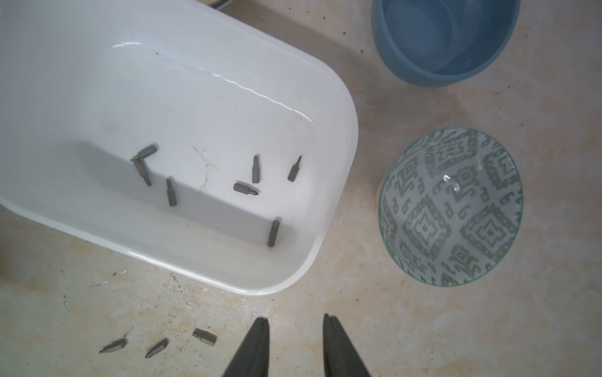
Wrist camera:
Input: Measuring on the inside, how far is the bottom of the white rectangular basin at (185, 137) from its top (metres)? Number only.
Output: 0.062
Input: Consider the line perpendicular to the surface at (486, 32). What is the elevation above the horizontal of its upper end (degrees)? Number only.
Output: 25
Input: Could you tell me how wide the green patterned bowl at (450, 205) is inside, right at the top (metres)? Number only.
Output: 0.108
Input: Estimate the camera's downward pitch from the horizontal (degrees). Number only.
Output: 85
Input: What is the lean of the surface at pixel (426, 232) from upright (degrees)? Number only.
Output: 67
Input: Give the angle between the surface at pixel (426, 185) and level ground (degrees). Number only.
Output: 13
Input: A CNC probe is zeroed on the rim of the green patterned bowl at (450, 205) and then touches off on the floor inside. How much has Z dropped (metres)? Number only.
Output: 0.046
